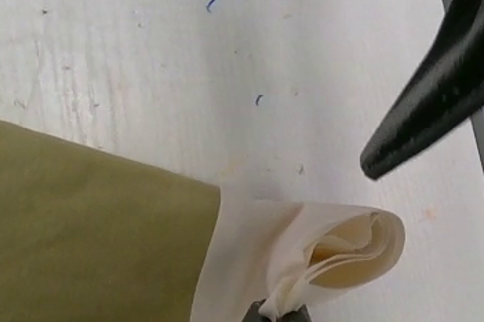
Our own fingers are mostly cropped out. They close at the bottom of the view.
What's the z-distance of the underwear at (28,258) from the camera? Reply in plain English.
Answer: Looking through the camera, the underwear at (28,258) is about 13.7 cm away.
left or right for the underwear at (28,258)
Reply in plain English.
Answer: With the gripper as reference, the underwear at (28,258) sits to the left.
